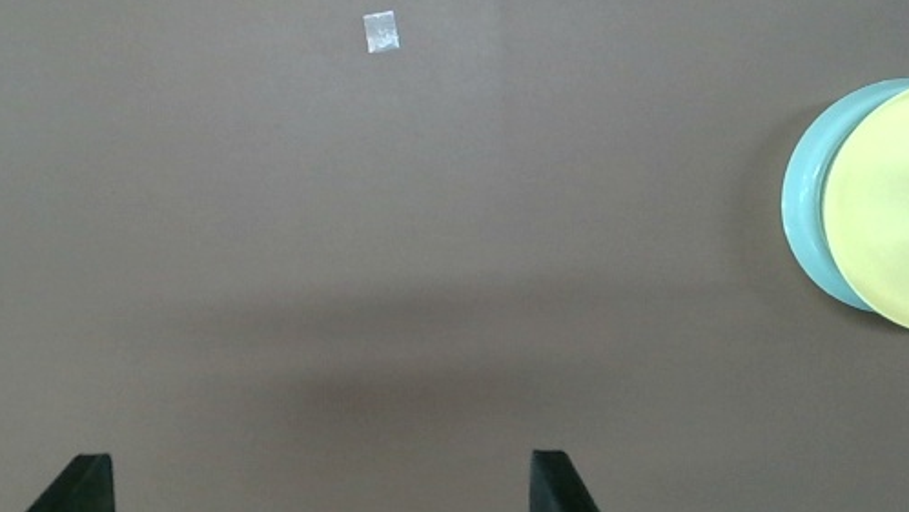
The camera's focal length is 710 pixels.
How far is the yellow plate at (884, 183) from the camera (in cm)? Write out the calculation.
True size ≈ 14.8 cm
Edges: (882, 104), (882, 314)
Size in the image = 314 - 104 = 210 px
Distance = focal length * true size / size in the image = 710 * 14.8 / 210 = 50.0 cm
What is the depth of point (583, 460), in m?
0.567
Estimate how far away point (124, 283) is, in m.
0.577
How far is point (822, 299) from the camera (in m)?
0.546
